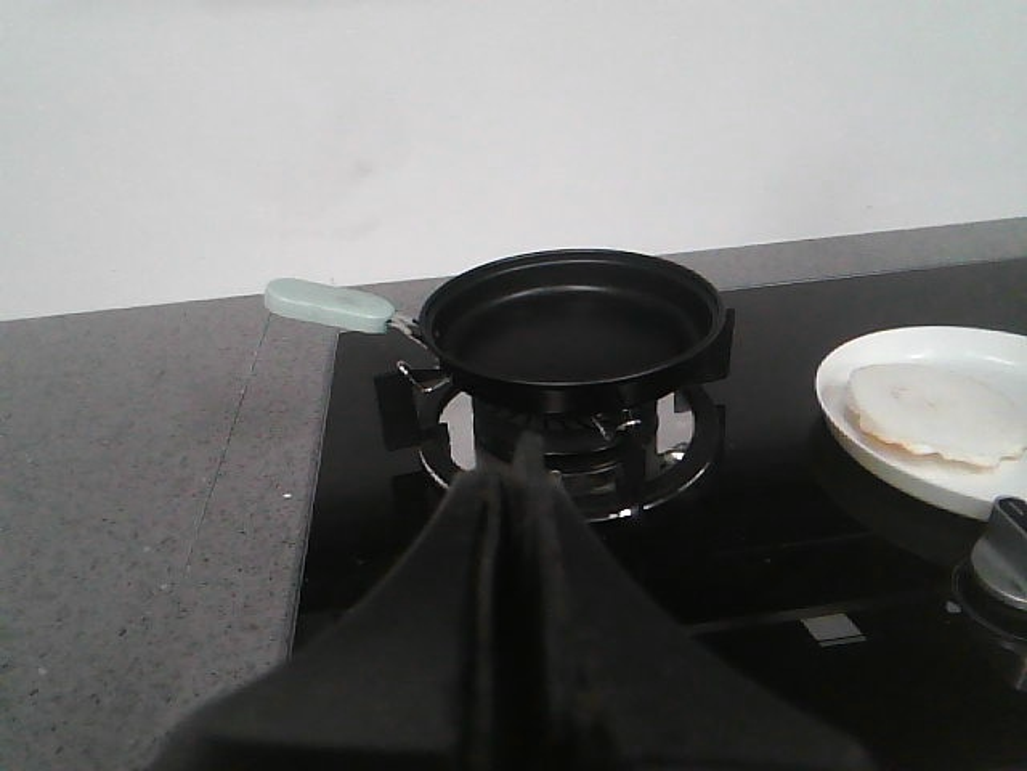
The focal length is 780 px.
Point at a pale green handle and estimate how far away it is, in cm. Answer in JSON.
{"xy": [332, 305], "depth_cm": 39.7}
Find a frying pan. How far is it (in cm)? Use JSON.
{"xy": [568, 330], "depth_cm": 46.8}
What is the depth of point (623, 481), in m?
0.407
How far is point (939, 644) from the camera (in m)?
0.326
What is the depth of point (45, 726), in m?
0.320
